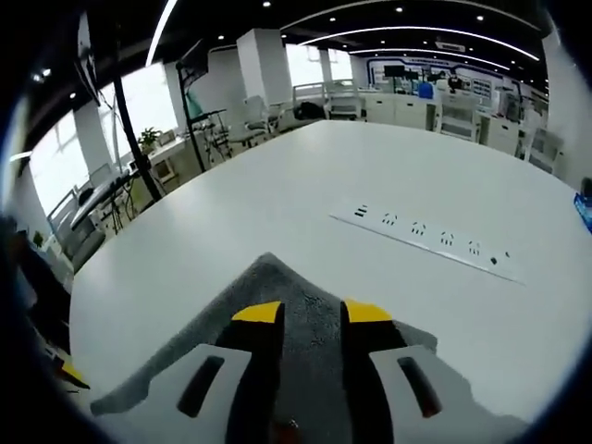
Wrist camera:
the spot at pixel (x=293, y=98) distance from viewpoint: 2.42 metres.
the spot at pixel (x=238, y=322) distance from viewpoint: 0.08 metres.
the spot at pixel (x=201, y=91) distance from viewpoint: 3.32 metres.
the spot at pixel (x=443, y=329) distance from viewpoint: 0.12 metres.
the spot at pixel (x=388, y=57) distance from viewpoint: 4.42 metres.
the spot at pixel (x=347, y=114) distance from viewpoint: 2.34 metres.
